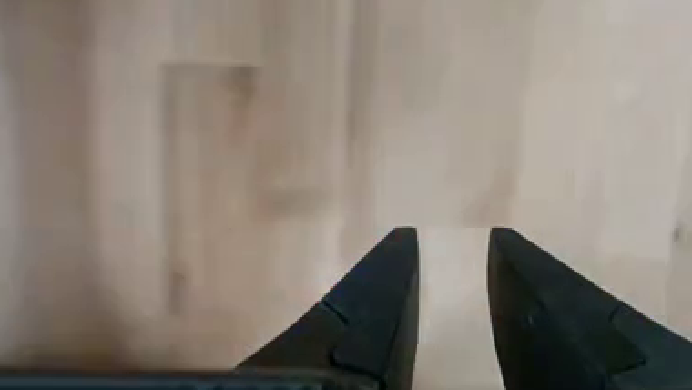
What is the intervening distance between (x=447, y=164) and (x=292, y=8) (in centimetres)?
10.7

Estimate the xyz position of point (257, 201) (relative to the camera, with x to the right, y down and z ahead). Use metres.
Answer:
(-0.043, 0.003, 0.301)

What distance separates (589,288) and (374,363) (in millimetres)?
34

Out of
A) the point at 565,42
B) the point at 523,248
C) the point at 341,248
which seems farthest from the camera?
the point at 341,248

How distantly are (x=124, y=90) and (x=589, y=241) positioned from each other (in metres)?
0.245

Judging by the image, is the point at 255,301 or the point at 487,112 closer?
the point at 487,112

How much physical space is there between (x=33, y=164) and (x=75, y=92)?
42 millimetres

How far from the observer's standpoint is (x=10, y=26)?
11.10 inches

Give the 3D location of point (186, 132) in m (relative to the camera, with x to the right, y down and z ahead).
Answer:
(-0.076, -0.031, 0.293)

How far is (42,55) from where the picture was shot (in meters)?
0.285

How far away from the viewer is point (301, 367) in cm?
6.1

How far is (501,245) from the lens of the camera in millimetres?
99

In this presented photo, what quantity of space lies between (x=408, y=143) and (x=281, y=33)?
8.1 centimetres

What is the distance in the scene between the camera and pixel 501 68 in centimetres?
28.1

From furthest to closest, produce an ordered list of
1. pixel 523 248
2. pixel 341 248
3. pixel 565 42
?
pixel 341 248, pixel 565 42, pixel 523 248

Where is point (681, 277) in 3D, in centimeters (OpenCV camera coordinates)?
(18.3, 4.6, 30.7)

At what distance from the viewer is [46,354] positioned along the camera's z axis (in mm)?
324

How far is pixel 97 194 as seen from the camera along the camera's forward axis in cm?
30.2

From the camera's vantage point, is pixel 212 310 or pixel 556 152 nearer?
pixel 556 152

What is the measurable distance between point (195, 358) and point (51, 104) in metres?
0.145

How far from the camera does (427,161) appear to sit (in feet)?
0.964

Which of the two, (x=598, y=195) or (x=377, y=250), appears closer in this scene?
(x=377, y=250)

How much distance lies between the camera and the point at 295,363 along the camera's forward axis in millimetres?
62
